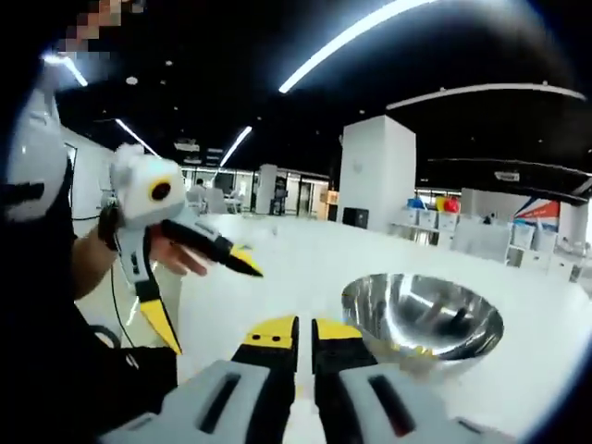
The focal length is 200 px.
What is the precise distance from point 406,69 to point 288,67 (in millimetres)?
1576

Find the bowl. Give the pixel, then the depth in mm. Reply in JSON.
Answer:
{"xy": [421, 314], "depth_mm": 205}

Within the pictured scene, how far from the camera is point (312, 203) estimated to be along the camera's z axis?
5409mm

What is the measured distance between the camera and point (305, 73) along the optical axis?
75.74 inches

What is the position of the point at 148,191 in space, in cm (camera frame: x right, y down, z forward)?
(-14.6, -3.0, 13.7)

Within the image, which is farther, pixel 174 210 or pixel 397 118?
pixel 397 118

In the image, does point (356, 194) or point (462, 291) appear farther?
point (356, 194)

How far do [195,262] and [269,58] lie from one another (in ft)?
8.920

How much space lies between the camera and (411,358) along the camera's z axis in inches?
3.85

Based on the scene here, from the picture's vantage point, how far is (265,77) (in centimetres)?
225.6

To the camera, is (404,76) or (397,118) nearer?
(404,76)

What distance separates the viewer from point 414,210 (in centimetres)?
239.4

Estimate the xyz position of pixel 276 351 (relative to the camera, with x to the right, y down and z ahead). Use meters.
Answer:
(-0.012, 0.052, 0.066)

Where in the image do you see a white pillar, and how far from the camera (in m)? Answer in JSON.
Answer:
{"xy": [376, 176], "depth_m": 2.870}

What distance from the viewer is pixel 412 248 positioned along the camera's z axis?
888 millimetres

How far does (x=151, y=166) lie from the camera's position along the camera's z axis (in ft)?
0.459

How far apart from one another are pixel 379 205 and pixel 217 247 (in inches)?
113.08

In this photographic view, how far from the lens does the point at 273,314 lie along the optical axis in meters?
0.291

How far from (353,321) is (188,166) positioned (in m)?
6.962
